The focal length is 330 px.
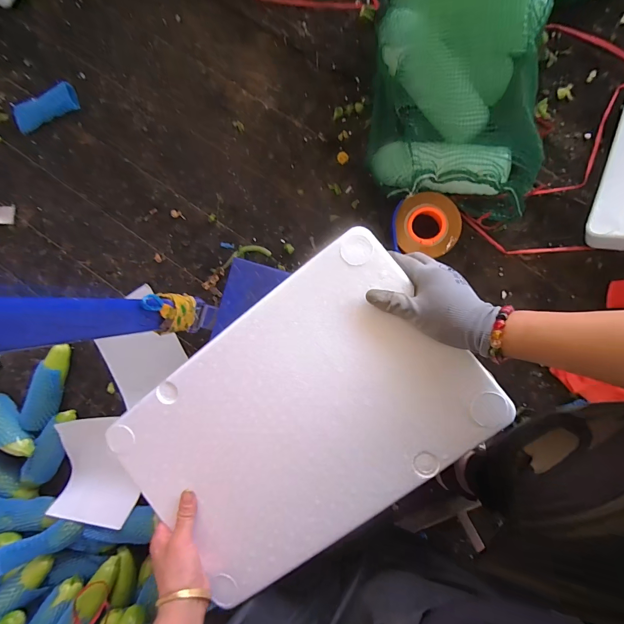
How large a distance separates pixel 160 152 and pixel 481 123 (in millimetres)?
710

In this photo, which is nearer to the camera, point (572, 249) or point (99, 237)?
point (572, 249)

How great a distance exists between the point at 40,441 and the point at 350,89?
1092 millimetres

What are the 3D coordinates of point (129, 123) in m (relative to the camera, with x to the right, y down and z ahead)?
(-0.441, -0.457, 0.784)

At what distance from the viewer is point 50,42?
2.656 feet

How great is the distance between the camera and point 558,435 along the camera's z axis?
311 mm

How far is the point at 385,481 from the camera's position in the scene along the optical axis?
15.24 inches

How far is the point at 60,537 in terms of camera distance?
29.21 inches

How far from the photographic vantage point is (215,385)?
0.42m

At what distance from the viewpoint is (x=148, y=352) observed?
2.529 feet

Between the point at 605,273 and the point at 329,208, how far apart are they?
1.846ft

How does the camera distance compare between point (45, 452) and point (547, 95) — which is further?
point (45, 452)

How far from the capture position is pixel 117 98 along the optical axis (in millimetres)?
777

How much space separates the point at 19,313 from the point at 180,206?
50.6cm

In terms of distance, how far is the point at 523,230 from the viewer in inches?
26.23

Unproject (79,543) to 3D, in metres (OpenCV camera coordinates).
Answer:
(-0.539, 0.536, 0.753)

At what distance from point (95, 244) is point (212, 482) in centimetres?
67.2

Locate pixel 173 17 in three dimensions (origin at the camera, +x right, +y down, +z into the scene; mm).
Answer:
(-329, -701, 769)

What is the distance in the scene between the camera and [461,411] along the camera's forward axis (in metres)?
0.38

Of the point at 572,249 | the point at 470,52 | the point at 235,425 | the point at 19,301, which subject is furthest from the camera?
the point at 572,249

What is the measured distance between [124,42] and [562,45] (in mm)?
966

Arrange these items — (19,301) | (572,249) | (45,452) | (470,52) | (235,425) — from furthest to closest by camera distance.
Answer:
(45,452), (572,249), (470,52), (235,425), (19,301)

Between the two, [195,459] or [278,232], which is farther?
[278,232]
